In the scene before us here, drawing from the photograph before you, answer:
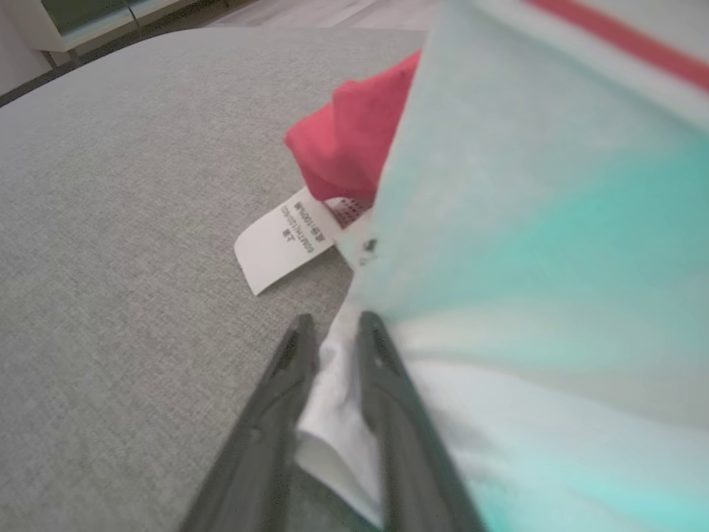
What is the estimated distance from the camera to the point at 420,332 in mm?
91

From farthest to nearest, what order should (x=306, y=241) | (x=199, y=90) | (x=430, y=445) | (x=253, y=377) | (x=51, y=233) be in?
1. (x=199, y=90)
2. (x=51, y=233)
3. (x=306, y=241)
4. (x=253, y=377)
5. (x=430, y=445)

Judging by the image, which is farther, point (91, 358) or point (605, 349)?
point (91, 358)

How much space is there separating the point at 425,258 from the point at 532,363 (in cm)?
3.4

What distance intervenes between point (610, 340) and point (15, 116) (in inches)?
15.94

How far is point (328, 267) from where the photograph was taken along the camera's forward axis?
11.1cm

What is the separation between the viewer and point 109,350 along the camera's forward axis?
0.104 metres

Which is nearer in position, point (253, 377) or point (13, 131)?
point (253, 377)

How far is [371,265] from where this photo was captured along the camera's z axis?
96 millimetres

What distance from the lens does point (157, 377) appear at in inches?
3.77

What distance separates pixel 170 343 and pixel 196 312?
1.2 cm

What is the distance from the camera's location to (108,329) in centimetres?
11.0

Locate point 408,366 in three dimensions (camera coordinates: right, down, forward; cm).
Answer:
(1.3, 2.4, 8.7)

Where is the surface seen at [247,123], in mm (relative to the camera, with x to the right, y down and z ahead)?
(-54, -71, 185)

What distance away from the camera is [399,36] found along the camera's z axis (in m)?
0.254

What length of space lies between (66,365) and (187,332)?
0.042m

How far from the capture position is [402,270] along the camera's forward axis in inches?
3.68

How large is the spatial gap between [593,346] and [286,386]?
2.72 inches

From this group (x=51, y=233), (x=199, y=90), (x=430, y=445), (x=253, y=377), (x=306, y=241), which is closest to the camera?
(x=430, y=445)

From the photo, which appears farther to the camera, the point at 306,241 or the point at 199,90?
the point at 199,90

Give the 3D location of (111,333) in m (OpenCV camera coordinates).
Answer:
(-0.077, 0.021, 0.108)

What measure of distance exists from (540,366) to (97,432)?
112mm

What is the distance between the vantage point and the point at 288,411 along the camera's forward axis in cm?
7.0
